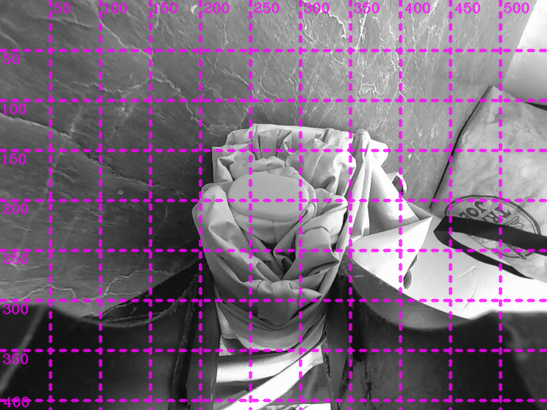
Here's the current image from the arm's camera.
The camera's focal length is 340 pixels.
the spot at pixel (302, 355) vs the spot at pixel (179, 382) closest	the spot at pixel (179, 382)
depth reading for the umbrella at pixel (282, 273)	11 centimeters
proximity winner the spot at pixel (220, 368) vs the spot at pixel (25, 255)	the spot at pixel (25, 255)
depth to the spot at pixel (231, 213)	10 centimeters
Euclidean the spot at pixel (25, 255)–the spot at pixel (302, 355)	9 centimeters
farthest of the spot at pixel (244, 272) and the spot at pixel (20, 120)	the spot at pixel (244, 272)
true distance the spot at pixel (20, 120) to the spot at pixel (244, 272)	7 centimeters
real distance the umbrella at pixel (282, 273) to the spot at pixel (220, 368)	5 centimeters
